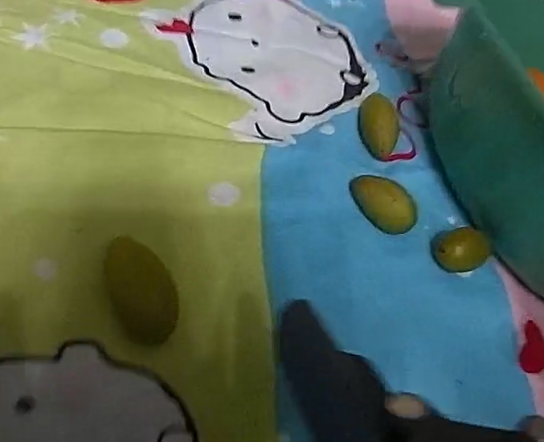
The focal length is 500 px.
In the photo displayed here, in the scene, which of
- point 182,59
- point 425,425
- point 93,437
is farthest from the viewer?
point 182,59

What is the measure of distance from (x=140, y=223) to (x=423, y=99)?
0.186 meters

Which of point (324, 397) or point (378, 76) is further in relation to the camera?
point (378, 76)

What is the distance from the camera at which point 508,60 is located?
17.0 centimetres

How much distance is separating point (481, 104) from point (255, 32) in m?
0.120

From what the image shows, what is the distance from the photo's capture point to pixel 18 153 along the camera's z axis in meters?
0.148

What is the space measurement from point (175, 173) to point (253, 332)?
62mm

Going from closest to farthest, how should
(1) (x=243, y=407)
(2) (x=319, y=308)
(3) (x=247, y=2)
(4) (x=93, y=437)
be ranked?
(4) (x=93, y=437), (1) (x=243, y=407), (2) (x=319, y=308), (3) (x=247, y=2)

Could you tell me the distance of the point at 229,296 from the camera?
6.09 inches

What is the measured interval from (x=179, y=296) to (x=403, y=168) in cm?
12.8

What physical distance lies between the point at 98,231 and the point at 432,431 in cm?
11.4

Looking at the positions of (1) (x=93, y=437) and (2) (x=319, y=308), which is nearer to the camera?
(1) (x=93, y=437)

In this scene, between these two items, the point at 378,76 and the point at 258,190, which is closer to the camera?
the point at 258,190

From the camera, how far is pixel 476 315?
193mm

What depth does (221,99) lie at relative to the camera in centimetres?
20.2

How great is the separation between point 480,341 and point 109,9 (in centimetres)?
22.2

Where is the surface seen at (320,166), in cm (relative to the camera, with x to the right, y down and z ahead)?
(2.0, -2.2, 20.2)

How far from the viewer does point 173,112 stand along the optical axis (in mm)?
187

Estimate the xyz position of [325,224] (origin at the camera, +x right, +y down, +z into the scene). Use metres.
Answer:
(0.020, 0.001, 0.186)

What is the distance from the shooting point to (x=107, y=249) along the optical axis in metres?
0.141

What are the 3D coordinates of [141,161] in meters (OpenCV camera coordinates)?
(-0.046, -0.021, 0.168)

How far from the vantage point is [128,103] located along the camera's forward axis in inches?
7.12

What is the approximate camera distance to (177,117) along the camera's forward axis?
18.7cm
